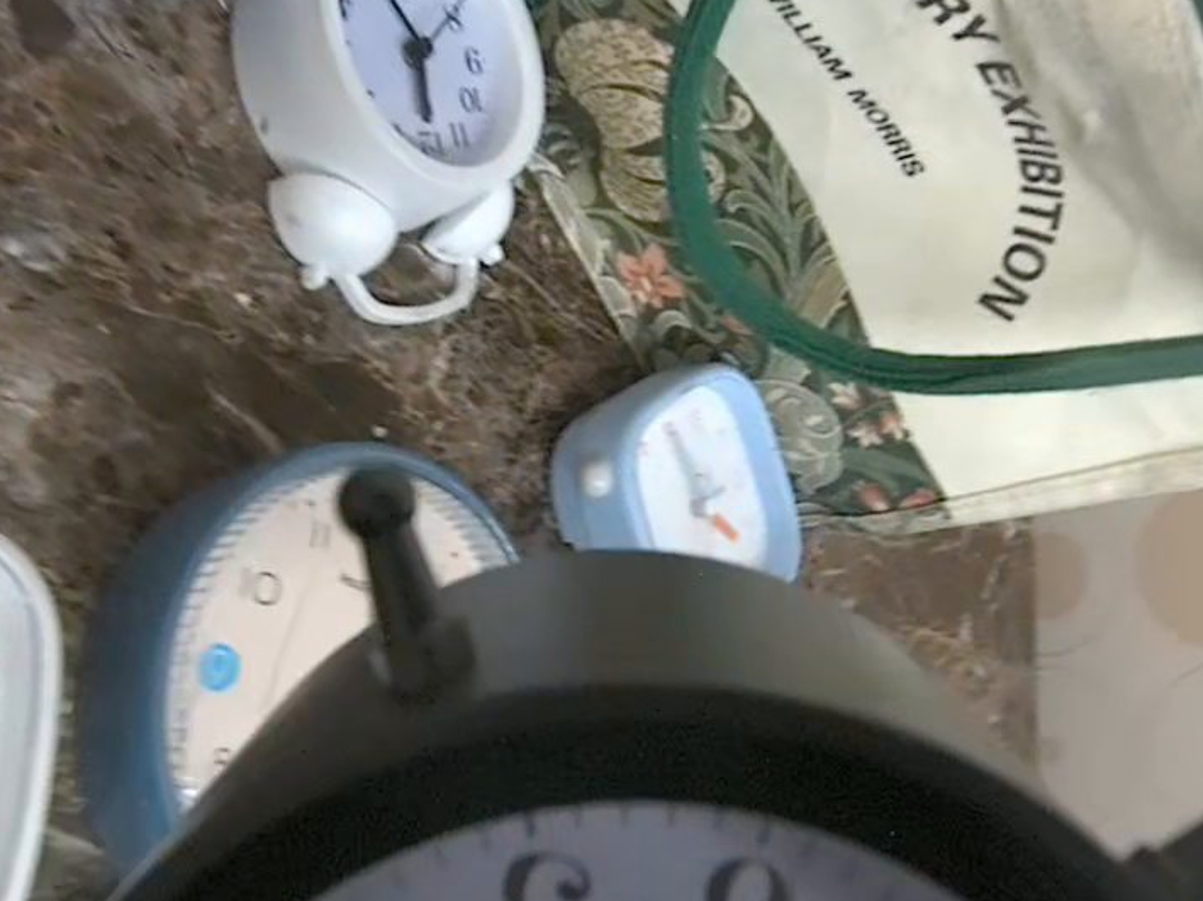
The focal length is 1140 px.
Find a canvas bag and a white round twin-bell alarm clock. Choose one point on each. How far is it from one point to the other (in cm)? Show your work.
Canvas bag: pixel (1035, 192), depth: about 33.9 cm
White round twin-bell alarm clock: pixel (380, 29), depth: about 33.1 cm
Gap in the image plane: about 19.8 cm
Depth gap = 33.9 - 33.1 = 0.8 cm
Straight-line distance = sqrt(gap in the image plane^2 + depth gap^2) = sqrt(19.8^2 + 0.8^2) = 19.8 cm
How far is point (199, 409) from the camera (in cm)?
30.3
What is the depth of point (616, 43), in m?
0.36
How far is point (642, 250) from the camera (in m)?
0.43
